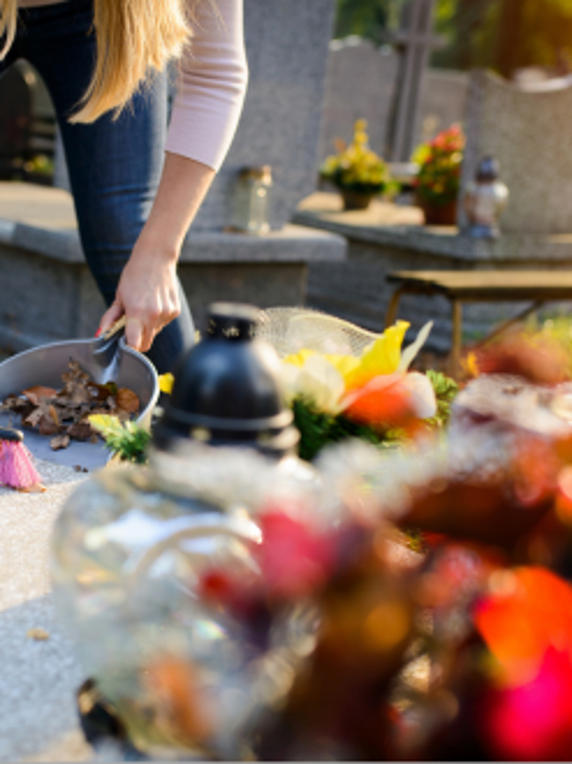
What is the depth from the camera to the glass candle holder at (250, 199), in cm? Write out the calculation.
Edge pixels: (252, 165), (249, 234)
Actual size parallel to the image plane ≈ 30.4 cm
Size in the image = √((252 − 249)² + (234 − 165)²) = 69 px
Focal length ≈ 990 px
Distance from the camera = focal length × actual size ÷ size in the image = 990 × 30.4 ÷ 69 = 436.2 cm
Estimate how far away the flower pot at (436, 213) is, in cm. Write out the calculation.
Edge pixels: (423, 215), (456, 212)
Actual size parallel to the image plane ≈ 19.9 cm
Size in the image = √((456 − 423)² + (215 − 212)²) = 33 px
Distance from the camera = focal length × actual size ÷ size in the image = 990 × 19.9 ÷ 33 = 597.0 cm
